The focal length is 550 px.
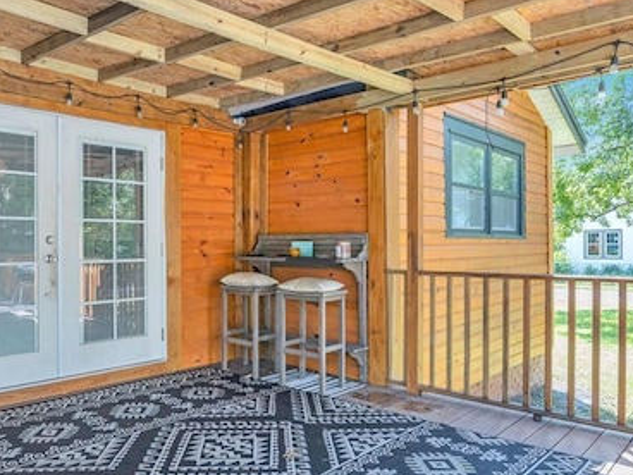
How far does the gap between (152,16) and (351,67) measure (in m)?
1.38

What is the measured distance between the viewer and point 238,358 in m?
5.17

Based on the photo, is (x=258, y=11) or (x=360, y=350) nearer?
(x=258, y=11)

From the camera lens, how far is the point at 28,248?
363 centimetres

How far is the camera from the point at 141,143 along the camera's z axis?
4418 millimetres

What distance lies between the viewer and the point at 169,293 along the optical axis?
15.1 feet

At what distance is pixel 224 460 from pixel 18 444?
1194mm

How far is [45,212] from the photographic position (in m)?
3.72

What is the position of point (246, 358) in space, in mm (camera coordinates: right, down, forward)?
(-664, 1137, 5056)

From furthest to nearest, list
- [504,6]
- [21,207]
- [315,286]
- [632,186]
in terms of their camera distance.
[632,186] → [315,286] → [21,207] → [504,6]

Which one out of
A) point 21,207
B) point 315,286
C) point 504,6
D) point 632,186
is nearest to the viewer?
point 504,6

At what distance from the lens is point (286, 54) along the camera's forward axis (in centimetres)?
337

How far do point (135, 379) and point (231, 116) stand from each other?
2.55 meters

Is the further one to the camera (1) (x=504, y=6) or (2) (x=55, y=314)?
(2) (x=55, y=314)

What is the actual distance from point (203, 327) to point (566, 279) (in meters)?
2.93

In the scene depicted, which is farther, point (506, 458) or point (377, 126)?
point (377, 126)

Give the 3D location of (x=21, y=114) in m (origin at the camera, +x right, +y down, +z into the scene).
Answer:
(-2.07, -0.86, 3.62)

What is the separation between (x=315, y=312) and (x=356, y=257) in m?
0.72

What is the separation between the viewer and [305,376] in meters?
4.66

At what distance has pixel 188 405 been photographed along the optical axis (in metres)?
3.71

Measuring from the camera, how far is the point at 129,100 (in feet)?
14.1

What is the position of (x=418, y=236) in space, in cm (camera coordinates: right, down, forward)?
(75, 0, 430)

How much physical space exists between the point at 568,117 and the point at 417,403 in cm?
497
